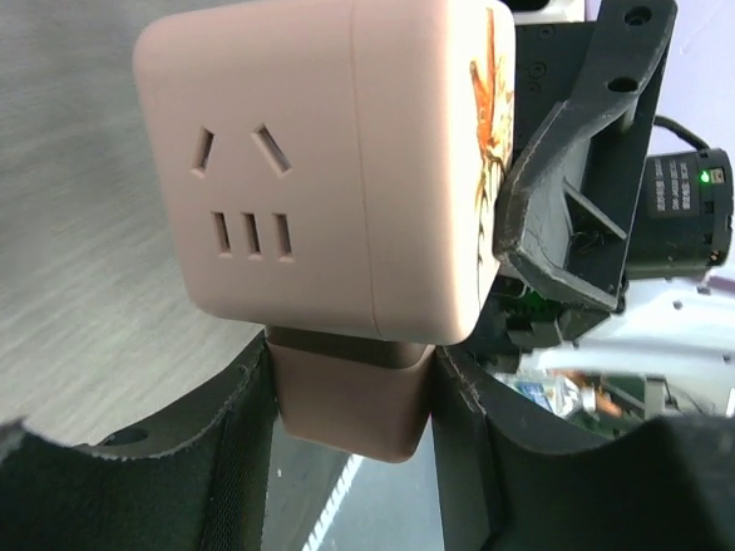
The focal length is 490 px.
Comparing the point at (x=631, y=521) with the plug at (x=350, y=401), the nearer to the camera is the point at (x=631, y=521).
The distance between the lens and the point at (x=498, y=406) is four inches.
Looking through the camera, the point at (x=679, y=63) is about twenty-one inches away.
